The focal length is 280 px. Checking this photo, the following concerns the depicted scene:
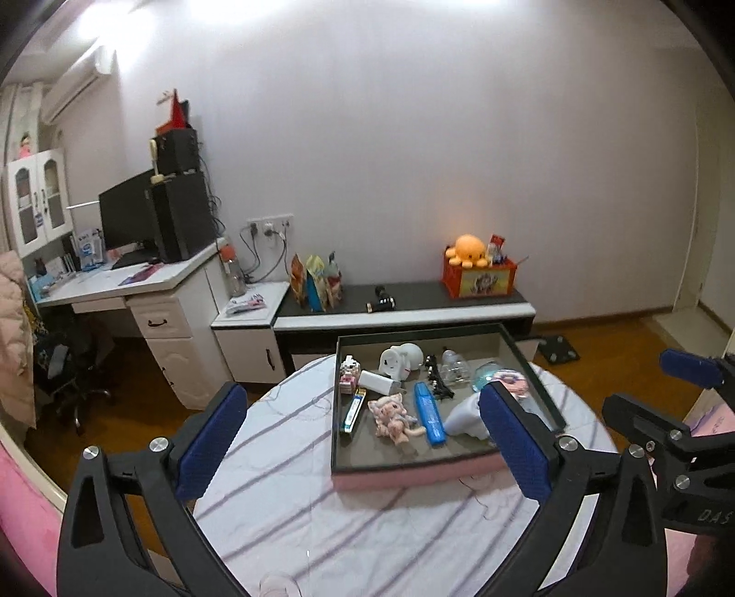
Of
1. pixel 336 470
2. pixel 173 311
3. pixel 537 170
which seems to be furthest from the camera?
pixel 537 170

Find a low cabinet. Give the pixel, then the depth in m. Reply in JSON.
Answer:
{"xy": [404, 312], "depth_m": 1.189}

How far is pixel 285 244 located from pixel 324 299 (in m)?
0.36

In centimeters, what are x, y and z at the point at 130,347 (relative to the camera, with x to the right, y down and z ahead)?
(-185.7, 36.6, 170.1)

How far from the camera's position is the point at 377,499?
259 millimetres

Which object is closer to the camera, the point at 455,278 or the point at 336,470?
the point at 336,470

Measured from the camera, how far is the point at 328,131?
1109 millimetres

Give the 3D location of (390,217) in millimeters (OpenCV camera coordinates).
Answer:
(142, -405, 1305)

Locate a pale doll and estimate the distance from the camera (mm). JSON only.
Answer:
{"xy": [393, 416], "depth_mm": 313}

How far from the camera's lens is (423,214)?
50.94 inches

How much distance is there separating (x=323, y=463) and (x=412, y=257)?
120.9 centimetres

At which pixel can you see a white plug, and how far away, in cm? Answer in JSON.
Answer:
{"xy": [379, 381], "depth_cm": 37.4}

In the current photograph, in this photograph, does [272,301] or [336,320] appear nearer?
[336,320]

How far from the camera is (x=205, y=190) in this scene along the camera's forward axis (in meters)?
1.13

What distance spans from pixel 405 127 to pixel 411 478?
4.267ft

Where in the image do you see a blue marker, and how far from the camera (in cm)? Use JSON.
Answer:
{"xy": [430, 413], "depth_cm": 34.6}

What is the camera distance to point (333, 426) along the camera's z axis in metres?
0.30

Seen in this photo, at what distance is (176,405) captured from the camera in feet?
4.09

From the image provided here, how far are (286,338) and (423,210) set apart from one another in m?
0.87

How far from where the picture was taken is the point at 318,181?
1.22 metres

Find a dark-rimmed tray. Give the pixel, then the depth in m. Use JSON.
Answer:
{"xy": [414, 463], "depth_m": 0.246}

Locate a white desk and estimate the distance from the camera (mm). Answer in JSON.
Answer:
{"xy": [138, 285], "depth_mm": 862}

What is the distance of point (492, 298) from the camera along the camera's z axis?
1244mm
